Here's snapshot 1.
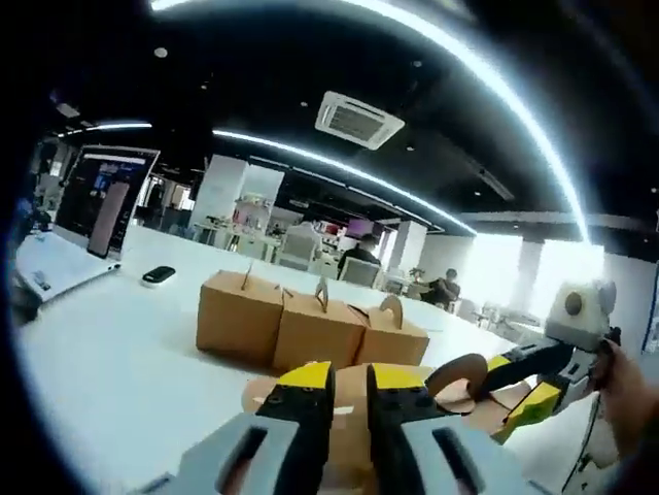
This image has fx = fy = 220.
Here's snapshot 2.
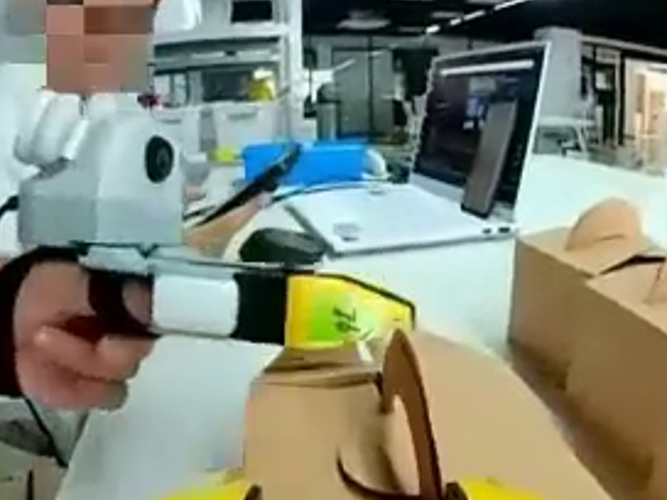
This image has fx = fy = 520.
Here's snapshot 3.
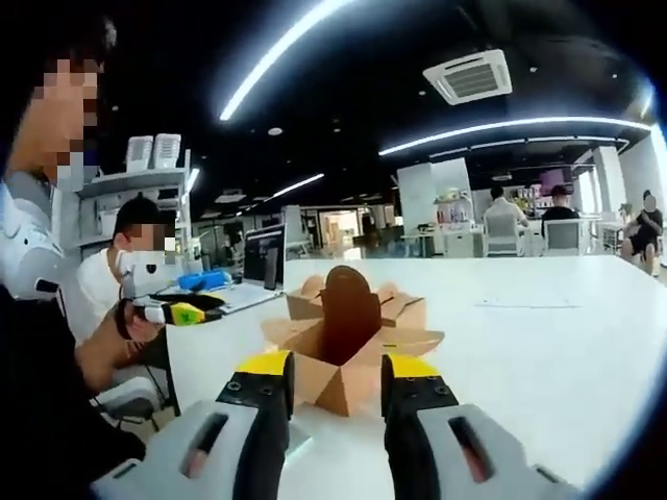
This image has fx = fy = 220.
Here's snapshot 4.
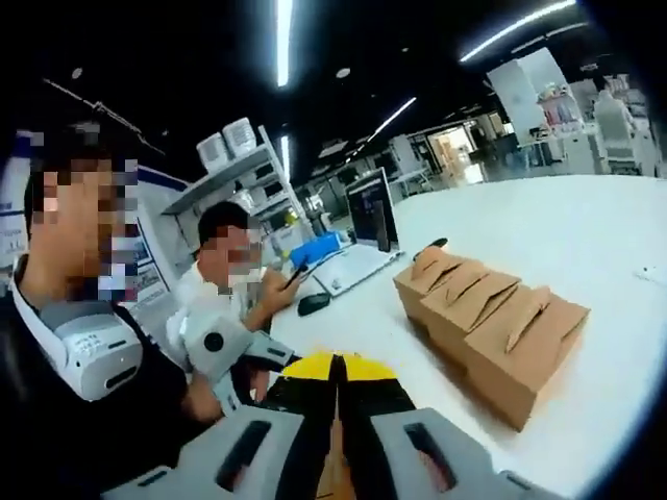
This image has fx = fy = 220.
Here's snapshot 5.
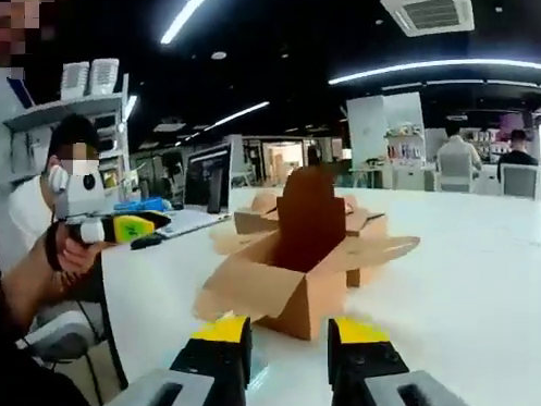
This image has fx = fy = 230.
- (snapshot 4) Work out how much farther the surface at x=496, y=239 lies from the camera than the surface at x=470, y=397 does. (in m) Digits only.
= 0.26
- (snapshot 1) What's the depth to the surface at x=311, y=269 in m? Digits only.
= 2.92
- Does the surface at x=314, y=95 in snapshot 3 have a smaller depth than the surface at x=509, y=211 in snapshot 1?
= yes
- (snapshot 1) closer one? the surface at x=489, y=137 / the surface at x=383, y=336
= surface at x=383, y=336
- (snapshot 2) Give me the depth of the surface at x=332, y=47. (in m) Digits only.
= 5.53
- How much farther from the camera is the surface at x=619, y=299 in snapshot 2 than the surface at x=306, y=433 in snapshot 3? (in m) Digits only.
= 0.05
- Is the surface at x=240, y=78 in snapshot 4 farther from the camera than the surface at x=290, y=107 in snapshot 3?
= no
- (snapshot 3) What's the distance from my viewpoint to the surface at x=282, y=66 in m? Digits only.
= 1.62
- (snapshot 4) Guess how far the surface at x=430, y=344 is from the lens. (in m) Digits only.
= 0.28
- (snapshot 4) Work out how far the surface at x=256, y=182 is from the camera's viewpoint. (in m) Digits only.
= 3.24
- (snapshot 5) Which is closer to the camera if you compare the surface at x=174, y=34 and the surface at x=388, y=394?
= surface at x=388, y=394
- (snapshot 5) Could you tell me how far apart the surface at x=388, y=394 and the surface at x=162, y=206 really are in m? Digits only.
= 1.22
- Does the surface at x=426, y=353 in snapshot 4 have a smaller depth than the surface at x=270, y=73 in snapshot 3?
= yes
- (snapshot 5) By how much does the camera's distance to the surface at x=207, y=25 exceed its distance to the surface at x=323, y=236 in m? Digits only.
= 1.79
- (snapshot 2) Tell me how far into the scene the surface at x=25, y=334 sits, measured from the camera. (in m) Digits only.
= 0.21
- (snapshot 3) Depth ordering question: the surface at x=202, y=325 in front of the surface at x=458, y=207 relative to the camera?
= yes
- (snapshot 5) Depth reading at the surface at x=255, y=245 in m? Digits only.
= 0.27
